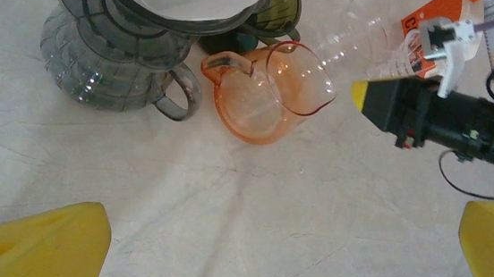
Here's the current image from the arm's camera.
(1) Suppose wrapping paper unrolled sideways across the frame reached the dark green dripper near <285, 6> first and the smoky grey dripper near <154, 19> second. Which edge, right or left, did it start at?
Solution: Right.
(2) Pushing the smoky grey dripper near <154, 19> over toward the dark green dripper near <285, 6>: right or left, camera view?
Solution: Right.
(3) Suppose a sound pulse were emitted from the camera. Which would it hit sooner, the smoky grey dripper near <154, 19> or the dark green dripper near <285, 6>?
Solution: The smoky grey dripper.
